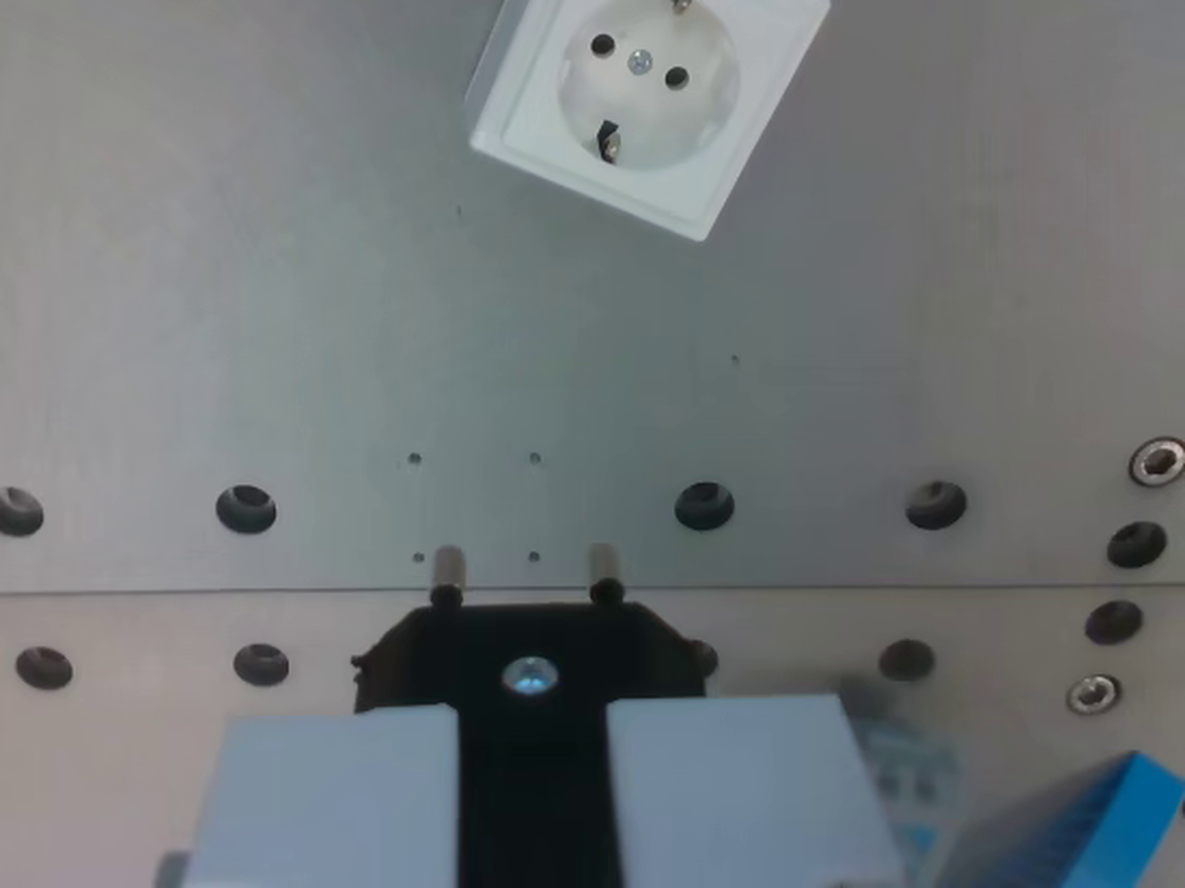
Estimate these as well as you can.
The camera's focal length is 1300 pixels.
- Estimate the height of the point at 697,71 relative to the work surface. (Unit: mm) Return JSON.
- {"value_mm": 36}
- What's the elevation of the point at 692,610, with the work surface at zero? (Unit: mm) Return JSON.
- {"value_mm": 0}
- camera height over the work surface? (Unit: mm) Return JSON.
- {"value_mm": 336}
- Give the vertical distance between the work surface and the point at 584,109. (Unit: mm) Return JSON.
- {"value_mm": 36}
